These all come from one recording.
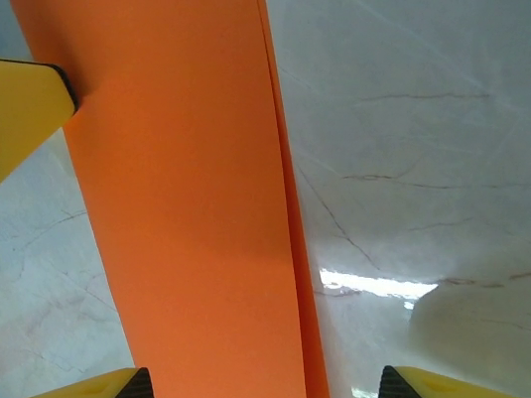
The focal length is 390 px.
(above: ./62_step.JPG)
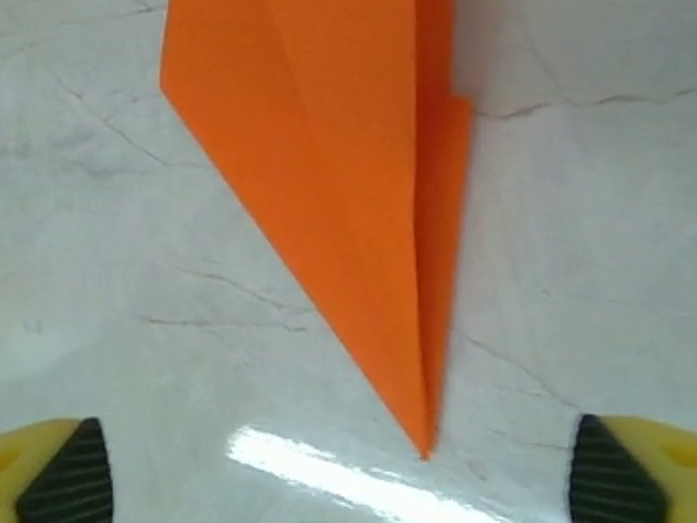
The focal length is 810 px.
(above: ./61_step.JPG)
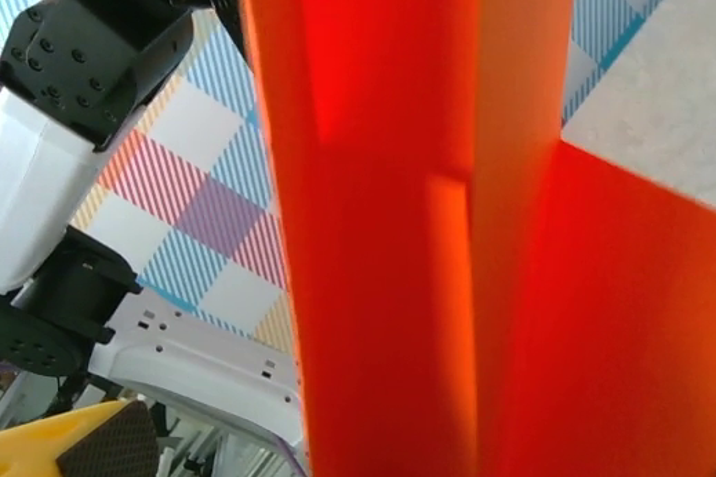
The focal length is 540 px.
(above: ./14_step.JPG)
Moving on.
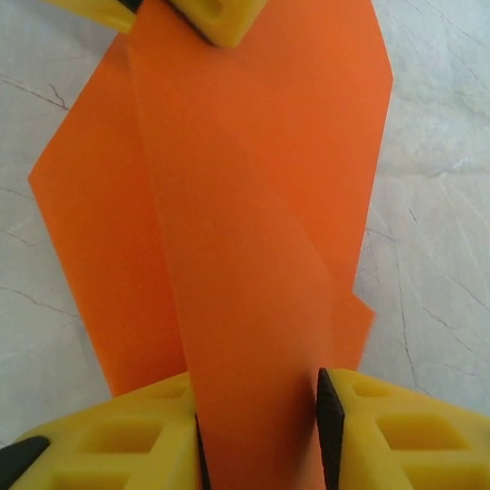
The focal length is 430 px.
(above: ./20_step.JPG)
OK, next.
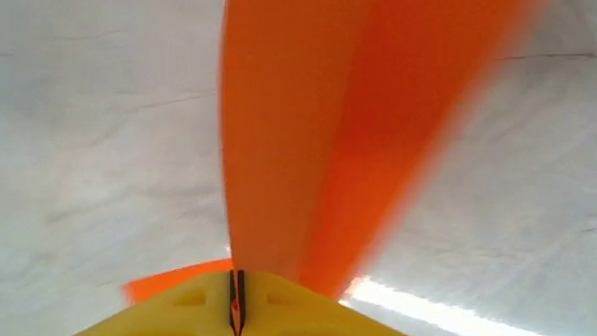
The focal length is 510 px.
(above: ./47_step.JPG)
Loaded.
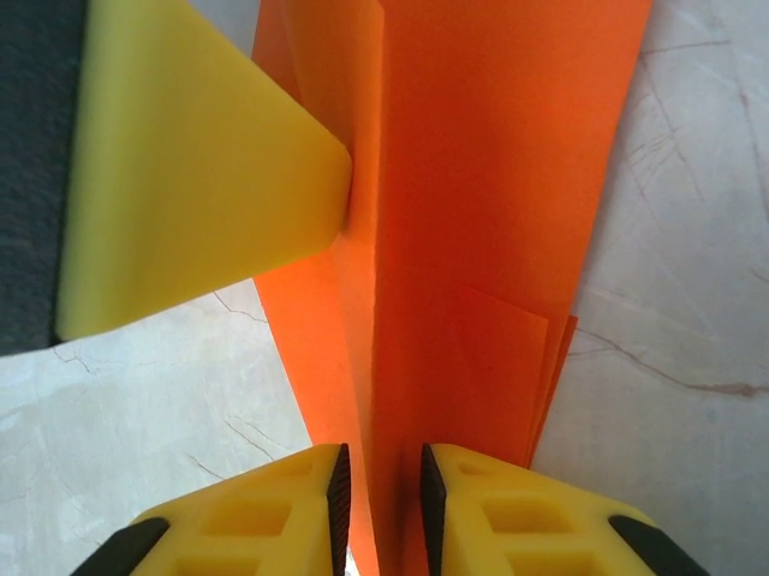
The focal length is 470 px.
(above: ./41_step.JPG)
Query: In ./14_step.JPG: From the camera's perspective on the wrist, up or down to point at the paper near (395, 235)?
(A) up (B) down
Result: A
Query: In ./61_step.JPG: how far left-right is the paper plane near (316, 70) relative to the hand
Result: Left 0.5cm
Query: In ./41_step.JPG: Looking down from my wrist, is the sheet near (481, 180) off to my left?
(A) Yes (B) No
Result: B
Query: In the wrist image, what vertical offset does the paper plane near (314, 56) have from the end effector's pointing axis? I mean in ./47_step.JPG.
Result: Up 1.3cm
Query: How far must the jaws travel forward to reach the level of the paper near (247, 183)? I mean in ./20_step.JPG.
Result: 1.2cm
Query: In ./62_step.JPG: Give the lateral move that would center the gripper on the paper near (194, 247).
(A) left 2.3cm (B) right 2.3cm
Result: A
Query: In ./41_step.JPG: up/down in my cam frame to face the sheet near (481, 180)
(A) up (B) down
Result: A
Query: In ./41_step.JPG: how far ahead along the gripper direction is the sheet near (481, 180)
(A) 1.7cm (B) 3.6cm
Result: A
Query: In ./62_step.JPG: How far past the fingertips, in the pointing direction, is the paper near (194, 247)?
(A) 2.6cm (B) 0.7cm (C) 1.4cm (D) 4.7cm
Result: D
